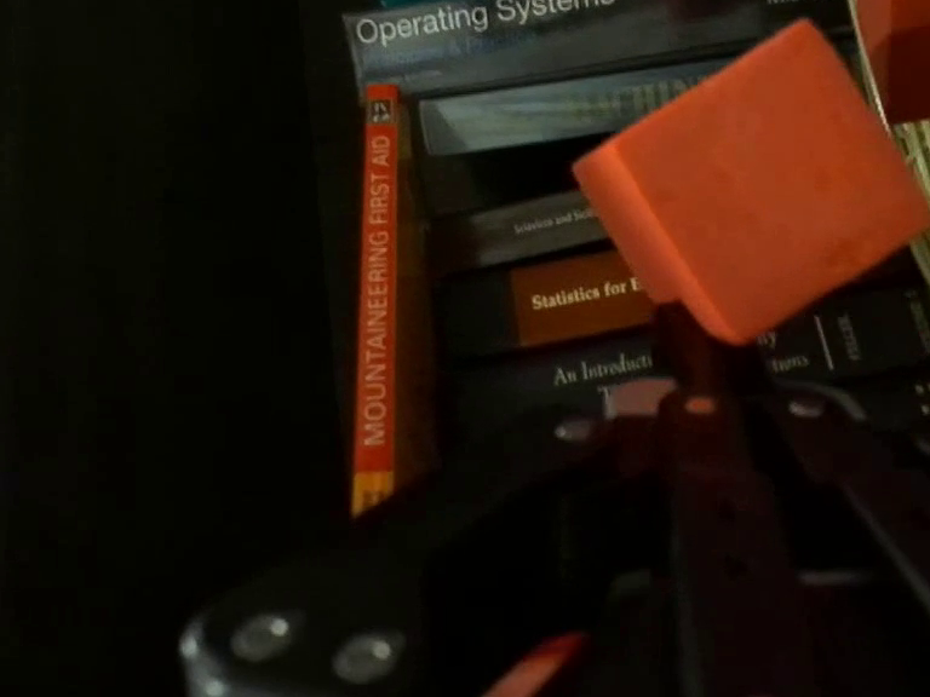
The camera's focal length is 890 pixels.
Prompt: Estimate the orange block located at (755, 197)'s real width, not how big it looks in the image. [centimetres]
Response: 4.8

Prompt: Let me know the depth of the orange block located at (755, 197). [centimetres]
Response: 14.4

